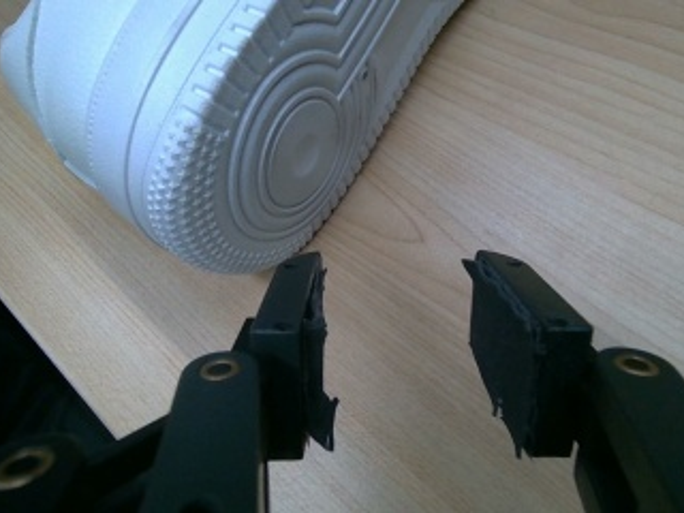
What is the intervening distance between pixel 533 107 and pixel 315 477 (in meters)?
0.153

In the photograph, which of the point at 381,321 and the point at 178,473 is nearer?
the point at 178,473

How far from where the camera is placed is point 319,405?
0.265ft

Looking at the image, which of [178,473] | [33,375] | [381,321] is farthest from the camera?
[33,375]

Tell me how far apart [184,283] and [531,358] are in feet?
0.451

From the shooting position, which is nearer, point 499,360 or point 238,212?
point 499,360

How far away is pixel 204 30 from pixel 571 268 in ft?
0.421

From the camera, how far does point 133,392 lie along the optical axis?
165mm

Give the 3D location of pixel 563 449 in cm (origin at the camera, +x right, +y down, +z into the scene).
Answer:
(3.6, 3.2, 7.4)

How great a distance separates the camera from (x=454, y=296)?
155 millimetres

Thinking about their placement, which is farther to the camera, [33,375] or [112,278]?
[33,375]

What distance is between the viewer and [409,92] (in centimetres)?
18.8

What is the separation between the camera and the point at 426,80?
0.619 ft

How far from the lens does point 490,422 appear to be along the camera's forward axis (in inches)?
5.46

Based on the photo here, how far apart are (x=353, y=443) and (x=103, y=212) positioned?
13.8 cm

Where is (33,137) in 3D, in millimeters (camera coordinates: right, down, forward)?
(-144, -56, 221)

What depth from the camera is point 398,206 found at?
17.1 cm

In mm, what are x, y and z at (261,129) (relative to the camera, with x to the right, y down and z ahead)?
(-20, -31, 115)

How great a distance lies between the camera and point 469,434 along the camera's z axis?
0.454 ft

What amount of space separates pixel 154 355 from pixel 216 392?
11.7 cm

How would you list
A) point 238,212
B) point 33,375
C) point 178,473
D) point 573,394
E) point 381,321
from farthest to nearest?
1. point 33,375
2. point 381,321
3. point 238,212
4. point 573,394
5. point 178,473

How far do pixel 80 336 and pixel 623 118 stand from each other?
0.218 m

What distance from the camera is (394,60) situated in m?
0.155
